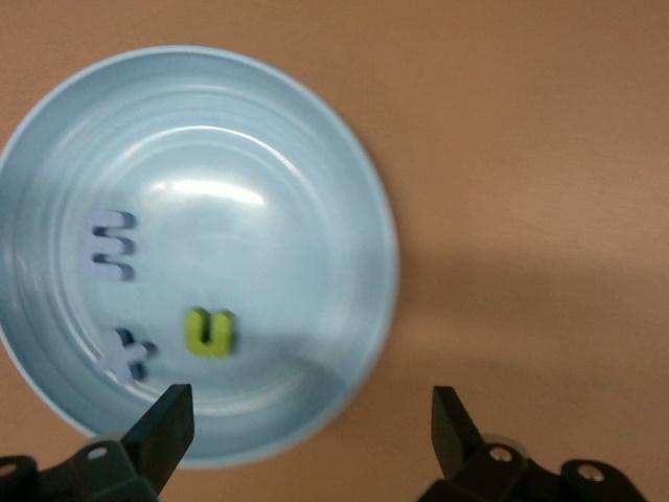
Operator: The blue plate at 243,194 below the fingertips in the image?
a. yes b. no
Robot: b. no
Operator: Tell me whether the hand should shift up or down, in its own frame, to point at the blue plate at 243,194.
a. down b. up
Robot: b. up
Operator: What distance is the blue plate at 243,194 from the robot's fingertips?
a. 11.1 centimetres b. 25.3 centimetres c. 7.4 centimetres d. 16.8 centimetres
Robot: a. 11.1 centimetres
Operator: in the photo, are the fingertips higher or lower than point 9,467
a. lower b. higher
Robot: b. higher
